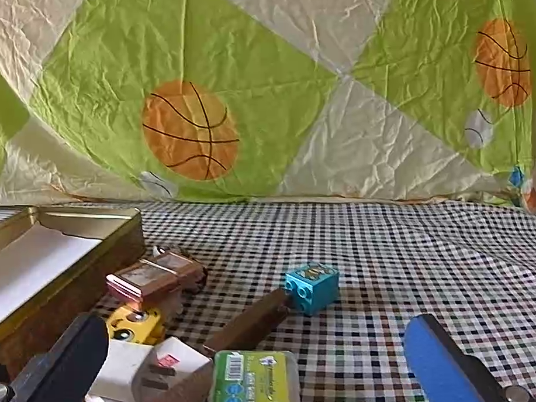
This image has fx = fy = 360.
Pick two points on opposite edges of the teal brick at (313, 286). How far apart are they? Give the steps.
Real size ≈ 4.4 cm
Endpoints: (305, 265), (323, 310)
Size in pixels = √((323 − 305)² + (310 − 265)²) = 48 px
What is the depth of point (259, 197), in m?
0.582
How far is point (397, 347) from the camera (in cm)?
25.0
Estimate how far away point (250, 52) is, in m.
0.501
